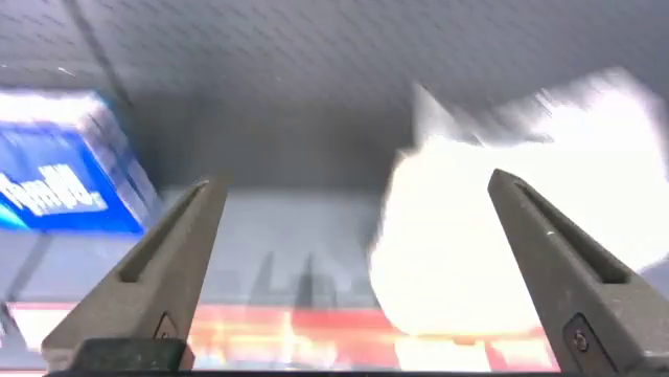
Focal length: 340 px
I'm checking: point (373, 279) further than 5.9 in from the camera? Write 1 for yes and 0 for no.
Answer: 1
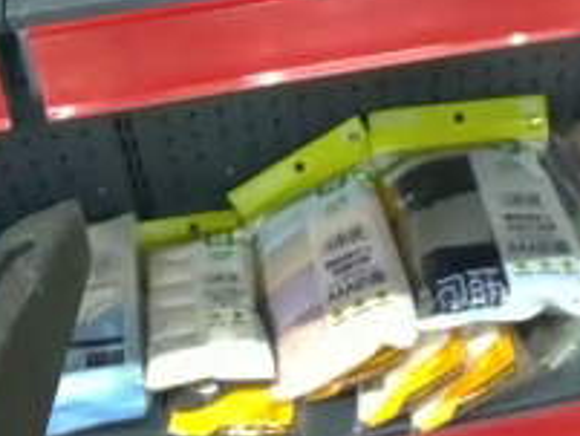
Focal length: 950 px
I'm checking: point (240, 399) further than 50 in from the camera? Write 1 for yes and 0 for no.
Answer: 0
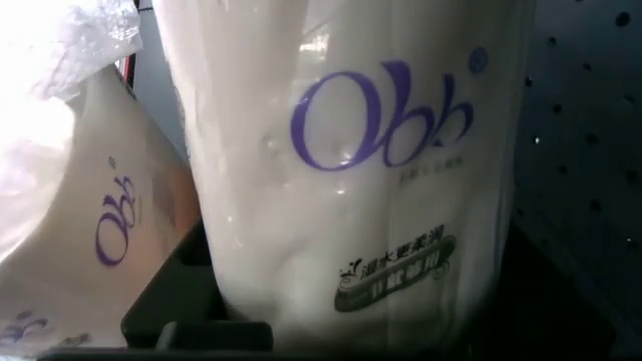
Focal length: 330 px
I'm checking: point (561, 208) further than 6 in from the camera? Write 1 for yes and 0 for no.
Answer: 1
